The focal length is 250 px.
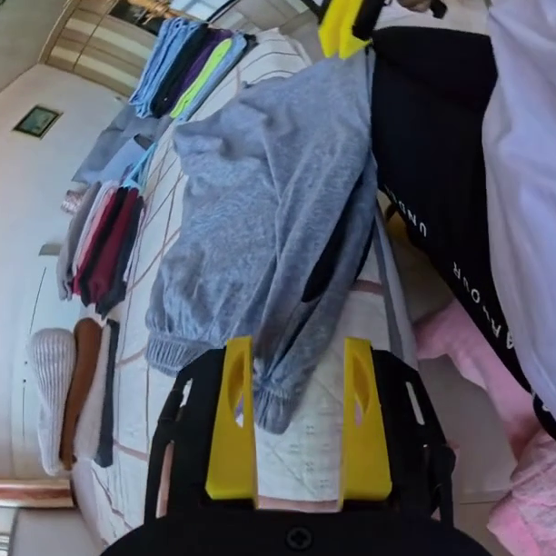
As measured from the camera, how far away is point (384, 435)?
0.209ft

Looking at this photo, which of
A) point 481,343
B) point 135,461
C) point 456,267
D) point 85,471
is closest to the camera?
point 456,267

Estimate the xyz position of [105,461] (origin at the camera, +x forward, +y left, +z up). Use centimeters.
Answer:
(46.5, 47.7, -45.1)

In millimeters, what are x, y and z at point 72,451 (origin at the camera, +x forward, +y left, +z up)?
(413, 538, -392)

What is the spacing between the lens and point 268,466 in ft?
0.612

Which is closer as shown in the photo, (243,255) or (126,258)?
(243,255)

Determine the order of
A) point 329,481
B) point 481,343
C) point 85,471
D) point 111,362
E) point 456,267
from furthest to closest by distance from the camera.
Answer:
1. point 85,471
2. point 111,362
3. point 481,343
4. point 456,267
5. point 329,481

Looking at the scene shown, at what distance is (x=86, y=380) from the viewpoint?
522 millimetres

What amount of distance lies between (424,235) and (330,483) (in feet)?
0.875

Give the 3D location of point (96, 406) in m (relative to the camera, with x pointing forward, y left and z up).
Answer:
(0.514, 0.489, -0.304)

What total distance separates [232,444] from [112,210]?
876mm

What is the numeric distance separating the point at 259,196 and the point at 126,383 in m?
0.499

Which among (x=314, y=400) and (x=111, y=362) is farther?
(x=111, y=362)

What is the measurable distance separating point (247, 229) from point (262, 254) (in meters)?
0.052

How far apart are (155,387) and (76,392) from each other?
338 millimetres

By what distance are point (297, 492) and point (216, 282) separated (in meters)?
0.244

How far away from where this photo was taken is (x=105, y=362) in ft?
1.903

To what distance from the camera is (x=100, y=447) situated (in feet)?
1.556

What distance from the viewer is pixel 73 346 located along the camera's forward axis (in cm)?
53.0

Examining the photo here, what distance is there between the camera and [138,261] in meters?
0.673

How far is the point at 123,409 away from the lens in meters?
0.485

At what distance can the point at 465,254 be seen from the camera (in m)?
0.195
